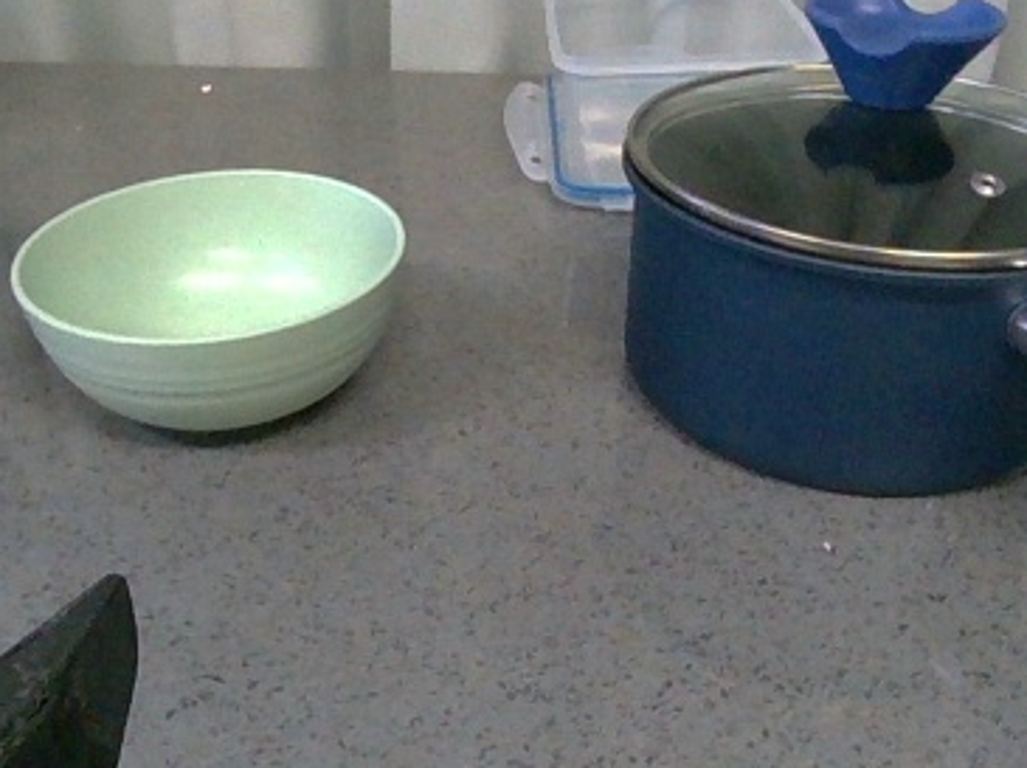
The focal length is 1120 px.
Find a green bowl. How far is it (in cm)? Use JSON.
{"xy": [209, 302], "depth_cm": 44.5}
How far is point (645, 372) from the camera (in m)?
0.40
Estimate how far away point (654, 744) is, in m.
0.28
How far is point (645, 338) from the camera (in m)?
0.40
